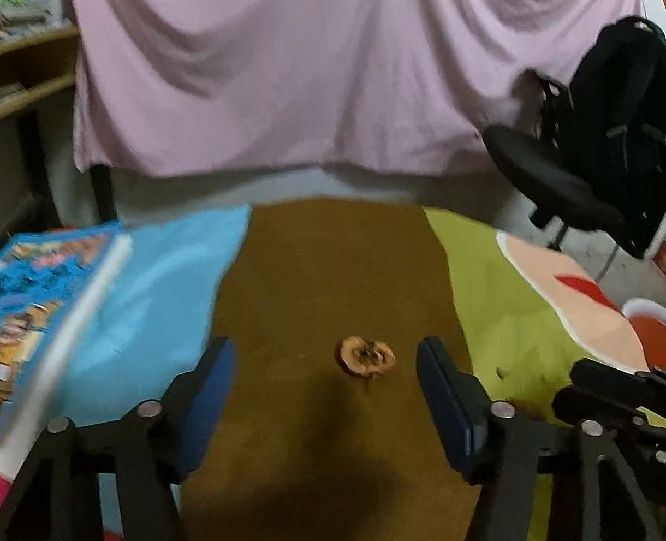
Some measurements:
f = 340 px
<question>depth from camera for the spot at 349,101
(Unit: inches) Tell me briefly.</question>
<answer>The distance between the lens and the spot at 349,101 is 32.9 inches.</answer>
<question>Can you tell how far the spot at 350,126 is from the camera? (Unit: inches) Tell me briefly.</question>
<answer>From the viewpoint of this photo, the spot at 350,126 is 34.8 inches away.</answer>
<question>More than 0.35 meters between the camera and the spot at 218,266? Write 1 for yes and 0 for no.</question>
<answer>0</answer>
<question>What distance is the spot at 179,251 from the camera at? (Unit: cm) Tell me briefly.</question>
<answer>The estimated depth of the spot at 179,251 from the camera is 22.1 centimeters.</answer>
